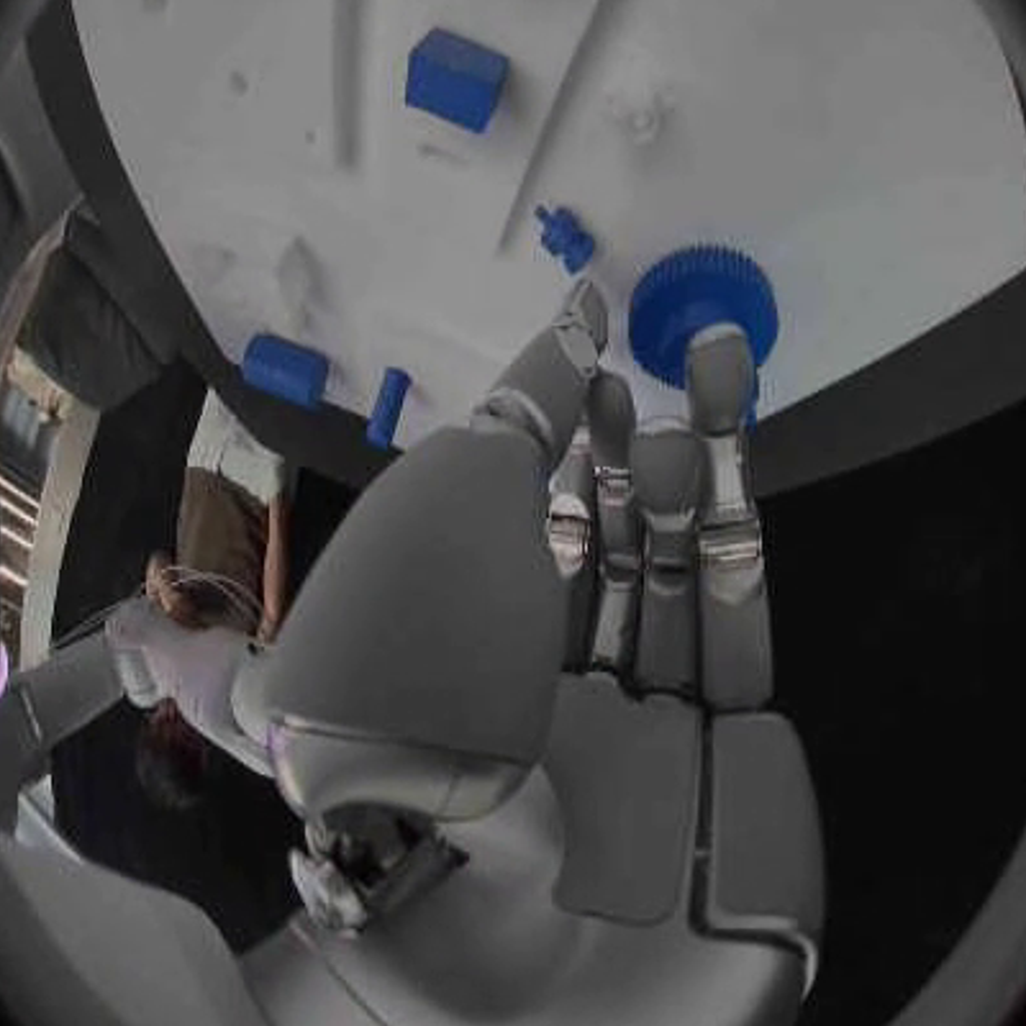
the small blue peg len - 1in
measured depth of the blue gear - 4in
